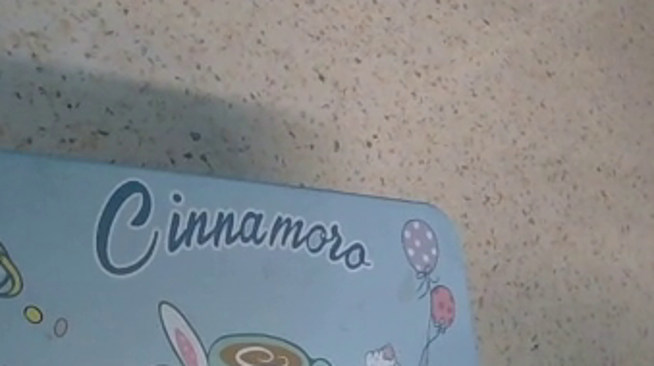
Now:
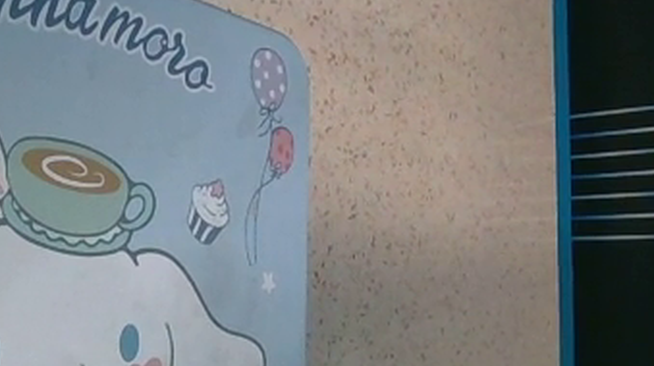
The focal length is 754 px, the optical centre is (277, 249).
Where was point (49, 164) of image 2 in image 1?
[241, 356]
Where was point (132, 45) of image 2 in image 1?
[296, 244]
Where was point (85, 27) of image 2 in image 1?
[257, 238]
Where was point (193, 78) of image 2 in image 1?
[352, 259]
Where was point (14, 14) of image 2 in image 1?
[201, 241]
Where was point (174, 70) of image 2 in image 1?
[335, 256]
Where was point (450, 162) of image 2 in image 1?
[631, 276]
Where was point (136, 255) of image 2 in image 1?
out of view
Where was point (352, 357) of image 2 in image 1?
out of view
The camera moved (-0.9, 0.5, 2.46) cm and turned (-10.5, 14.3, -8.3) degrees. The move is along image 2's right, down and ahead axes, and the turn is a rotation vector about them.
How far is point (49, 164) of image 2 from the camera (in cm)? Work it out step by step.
Match in image 1: (241, 356)
Lens distortion: small
With the camera's turn undone = (241, 356) rotated by (10.5, -14.3, 8.3) degrees = (42, 198)
Disparity in y = 198 - 164 = 34 px
Pixels from centre = 198 - 249 = -51 px
Depth = (focal length * move down - pixels from centre * move ahead) / disparity = (754 * 0.5 - (-51) * 2.46) / 34 = (377 - (-125.46)) / 34 = 502.46 / 34 = 14.8 cm
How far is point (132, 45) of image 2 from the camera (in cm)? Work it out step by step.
Match in image 1: (296, 244)
Lens distortion: small
With the camera's turn undone = (296, 244) rotated by (10.5, -14.3, 8.3) degrees = (115, 91)
Disparity in y = 91 - 45 = 46 px
Pixels from centre = 91 - 249 = -158 px
Depth = (focal length * move down - pixels from centre * move ahead) / disparity = (754 * 0.5 - (-158) * 2.46) / 46 = (377 - (-388.68)) / 46 = 765.68 / 46 = 16.6 cm
